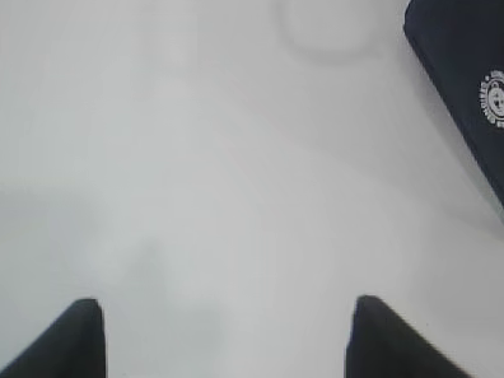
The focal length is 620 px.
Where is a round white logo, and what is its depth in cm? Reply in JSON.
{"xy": [499, 101], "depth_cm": 36.8}
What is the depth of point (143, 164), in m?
0.450
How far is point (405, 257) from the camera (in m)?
0.389
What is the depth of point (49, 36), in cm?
54.3
